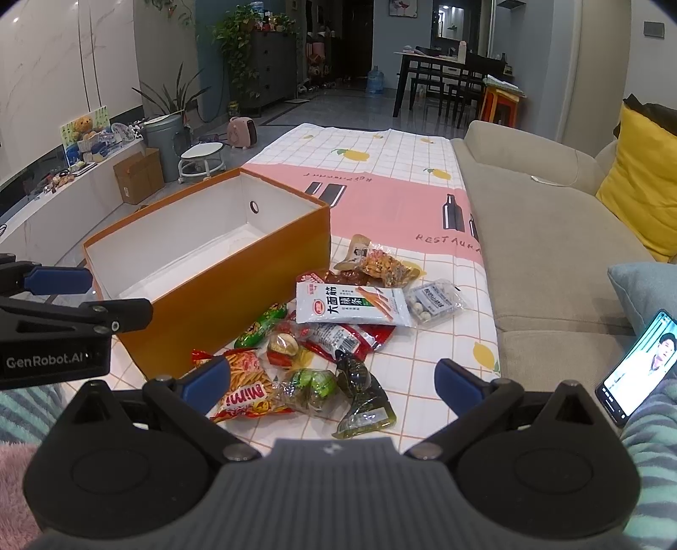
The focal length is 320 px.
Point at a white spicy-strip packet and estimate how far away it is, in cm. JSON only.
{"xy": [350, 306], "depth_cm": 38.1}
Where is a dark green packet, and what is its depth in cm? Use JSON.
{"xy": [363, 398], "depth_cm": 30.9}
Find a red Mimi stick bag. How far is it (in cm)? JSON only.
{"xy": [248, 387], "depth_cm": 29.4}
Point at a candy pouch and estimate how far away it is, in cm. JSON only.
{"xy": [436, 303], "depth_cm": 41.5}
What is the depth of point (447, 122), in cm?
314.6
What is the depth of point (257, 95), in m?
2.789
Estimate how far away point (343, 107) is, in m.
3.342
